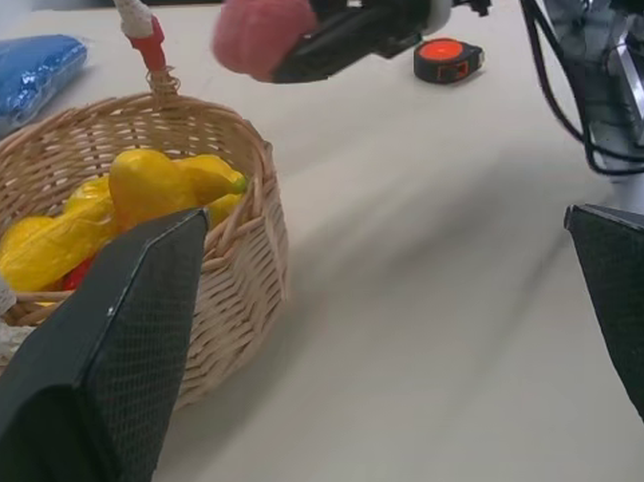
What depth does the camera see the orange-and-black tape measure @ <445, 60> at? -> Maybe 53.5 cm.
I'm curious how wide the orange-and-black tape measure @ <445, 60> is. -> The orange-and-black tape measure @ <445, 60>: about 7.4 cm.
